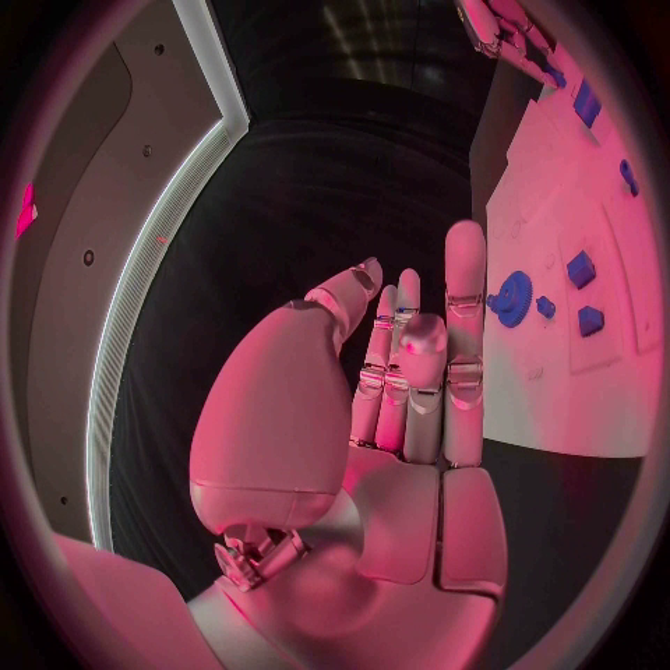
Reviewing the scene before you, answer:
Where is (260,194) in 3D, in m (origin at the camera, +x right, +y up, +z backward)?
(-0.399, 0.585, -0.840)

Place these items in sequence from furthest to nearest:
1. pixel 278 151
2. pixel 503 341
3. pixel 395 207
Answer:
pixel 278 151 → pixel 395 207 → pixel 503 341

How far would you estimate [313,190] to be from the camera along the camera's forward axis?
75.5 centimetres

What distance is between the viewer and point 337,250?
64.7cm

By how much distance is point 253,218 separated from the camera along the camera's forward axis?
0.80 meters

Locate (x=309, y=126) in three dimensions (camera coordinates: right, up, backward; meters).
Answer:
(-0.182, 1.090, -0.945)

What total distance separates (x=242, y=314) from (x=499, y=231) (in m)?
0.78

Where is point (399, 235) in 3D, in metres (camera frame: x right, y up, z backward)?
(0.227, 0.290, -0.631)

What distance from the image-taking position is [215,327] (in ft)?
2.23

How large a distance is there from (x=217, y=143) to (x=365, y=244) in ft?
5.21

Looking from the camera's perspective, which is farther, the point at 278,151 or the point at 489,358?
the point at 278,151

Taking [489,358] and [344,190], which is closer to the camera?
[489,358]

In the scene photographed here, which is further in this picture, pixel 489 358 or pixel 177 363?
pixel 177 363

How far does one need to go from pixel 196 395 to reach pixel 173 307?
0.45m

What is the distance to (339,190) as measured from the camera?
0.72 meters

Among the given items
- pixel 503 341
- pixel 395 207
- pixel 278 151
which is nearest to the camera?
pixel 503 341

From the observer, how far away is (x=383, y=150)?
2.459 feet

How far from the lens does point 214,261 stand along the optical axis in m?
0.78

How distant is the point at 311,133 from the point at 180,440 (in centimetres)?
148.5

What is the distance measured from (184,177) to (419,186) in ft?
5.12

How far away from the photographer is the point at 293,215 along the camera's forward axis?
0.74 metres

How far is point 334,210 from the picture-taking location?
0.70 m

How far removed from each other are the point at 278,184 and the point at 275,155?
0.30 meters
